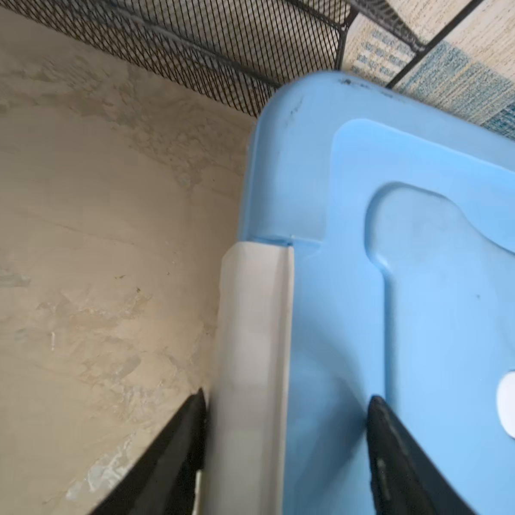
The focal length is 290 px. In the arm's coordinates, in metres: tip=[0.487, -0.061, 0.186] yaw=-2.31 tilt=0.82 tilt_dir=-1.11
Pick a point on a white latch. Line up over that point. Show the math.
White latch: pixel (252, 356)
Where the gripper would land: (283, 415)
Gap right in the image ≈ -0.015 m
Gap up in the image ≈ 0.018 m
Image right, in the arm's axes = (cos(yaw), sin(yaw)) = (cos(-2.31), sin(-2.31)) = (-0.674, -0.739)
Image up, in the arm's axes = (-sin(yaw), cos(yaw)) = (0.739, -0.674)
Move = gap right × image right + gap up × image up = -0.015 × (-0.674, -0.739) + 0.018 × (0.739, -0.674) = (0.023, -0.001) m
Target = tip + move = (0.487, -0.061) + (0.023, -0.001) = (0.510, -0.062) m
Length of the move = √(0.023² + (-0.001)²) = 0.023 m
Lined up already (within 0.02 m)? 0.023 ≥ 0.02, so no
